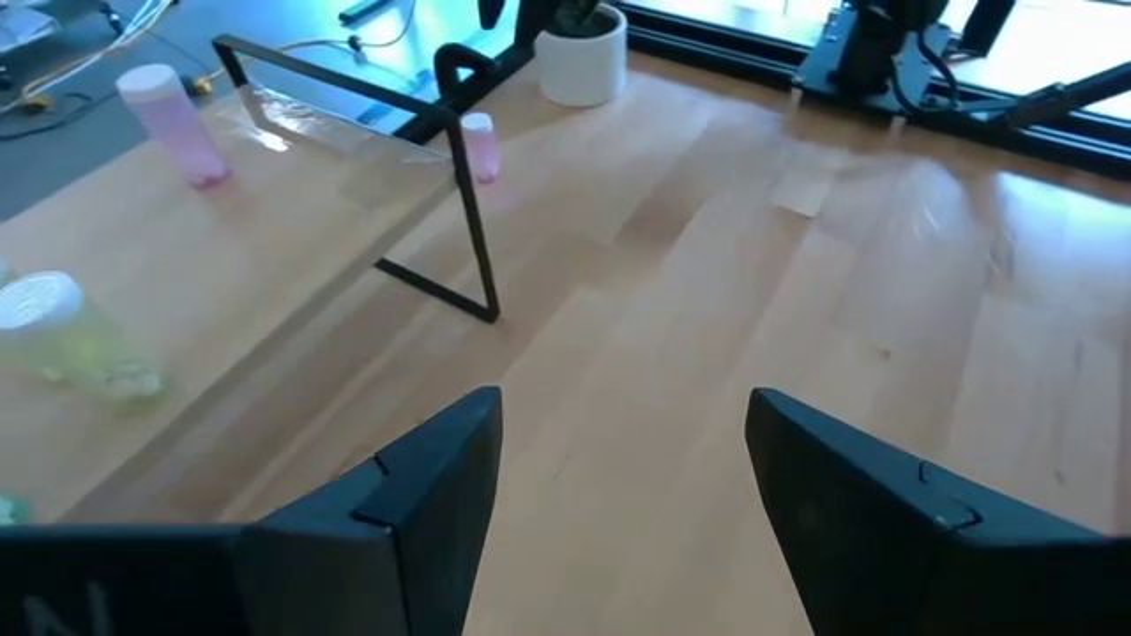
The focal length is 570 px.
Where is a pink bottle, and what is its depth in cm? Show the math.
Position in the image: (151, 89)
Opposite edges: (154, 139), (195, 112)
Span in the image = sqrt((195 - 154)**2 + (139 - 112)**2) = 49 px
Actual span ~ 2.6 cm
Depth = focal length * actual span / span in the image = 570 * 2.6 / 49 = 30.2 cm
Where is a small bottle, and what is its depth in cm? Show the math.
Position in the image: (478, 124)
Opposite edges: (475, 114), (489, 181)
Span in the image = sqrt((489 - 475)**2 + (181 - 114)**2) = 68 px
Actual span ~ 6.5 cm
Depth = focal length * actual span / span in the image = 570 * 6.5 / 68 = 54.5 cm
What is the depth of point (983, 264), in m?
0.470
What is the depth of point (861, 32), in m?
0.561
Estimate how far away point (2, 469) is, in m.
0.224
